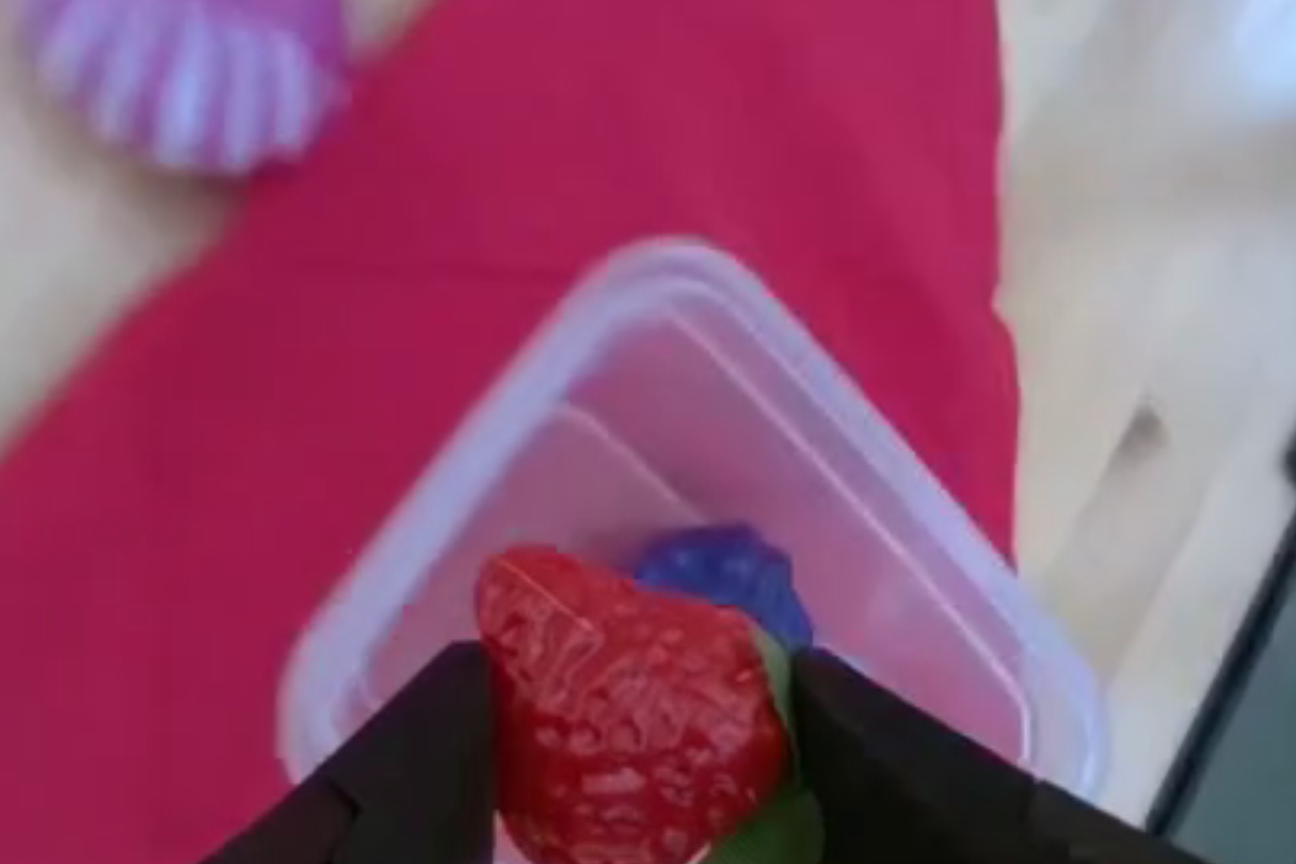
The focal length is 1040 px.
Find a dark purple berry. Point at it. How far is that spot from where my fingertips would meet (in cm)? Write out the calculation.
Where the fingertips would meet: at (660, 705), depth ≈ 11.0 cm
Dark purple berry: at (724, 564), depth ≈ 21.9 cm
Forward = object depth - fingertip depth = 21.9 - 11.0 = 10.9 cm
Right of the fingertips ≈ 2.4 cm
Down from the fingertips ≈ -1.1 cm
Total distance = sqrt(forward^2 + right^2 + down^2) = sqrt(10.9^2 + 2.4^2 + (-1.1)^2) = 11.2 cm
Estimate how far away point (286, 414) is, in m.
0.20
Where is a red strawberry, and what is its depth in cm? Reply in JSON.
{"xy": [625, 724], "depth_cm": 9.4}
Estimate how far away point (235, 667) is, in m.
0.20
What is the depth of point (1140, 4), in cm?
32.9
